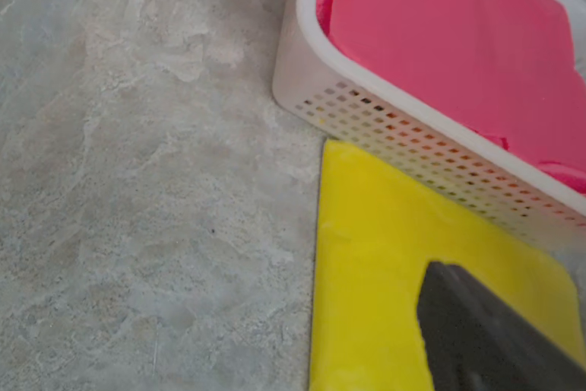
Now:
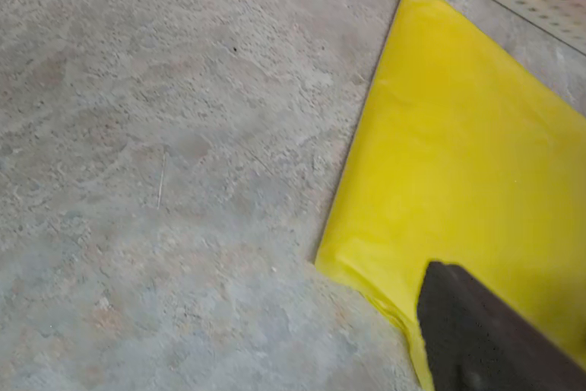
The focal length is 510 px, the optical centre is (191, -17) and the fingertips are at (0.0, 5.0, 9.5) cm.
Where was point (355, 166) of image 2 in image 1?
[321, 305]
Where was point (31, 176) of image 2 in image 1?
[50, 344]
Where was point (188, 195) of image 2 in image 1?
[178, 362]
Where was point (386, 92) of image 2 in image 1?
[331, 233]
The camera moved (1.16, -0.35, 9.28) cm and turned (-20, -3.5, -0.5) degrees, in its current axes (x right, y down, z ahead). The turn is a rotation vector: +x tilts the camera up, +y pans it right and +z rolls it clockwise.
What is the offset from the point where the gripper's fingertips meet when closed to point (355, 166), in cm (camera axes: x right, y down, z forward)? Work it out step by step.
Match in image 1: (321, 305)
Lens distortion: small, but non-square pixels can throw off triangulation
Estimated depth ~ 26.6 cm
Right of the camera ~ 8.6 cm
Down from the camera ~ 8.9 cm
Offset = (right, down, depth) - fingertips = (8.6, 8.9, 26.6) - (0.0, 5.0, 9.5) = (8.6, 3.9, 17.1) cm
Would closing now pinch that exact spot? no
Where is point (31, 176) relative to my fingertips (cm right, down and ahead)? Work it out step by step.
Match in image 1: (50, 344)
Lens distortion: small
Corrected for the turn = (50, 344) rotated by (20, 3.5, 0.5) degrees = (100, 119)
Disparity in x = 100 - 31 = 69 px
Pixels from centre = 100 - 191 = -91 px
Depth = (focal length * move right - pixels from centre * move ahead) / disparity = (510 * 1.16 - (-91) * 9.28) / 69 = (591.6 - (-844.48)) / 69 = 1436.08 / 69 = 20.8 cm
Right of the camera ~ -6.5 cm
Down from the camera ~ 7.4 cm
Offset = (right, down, depth) - fingertips = (-6.5, 7.4, 20.8) - (0.0, 5.0, 9.5) = (-6.5, 2.4, 11.3) cm
Would closing now pinch that exact spot? no
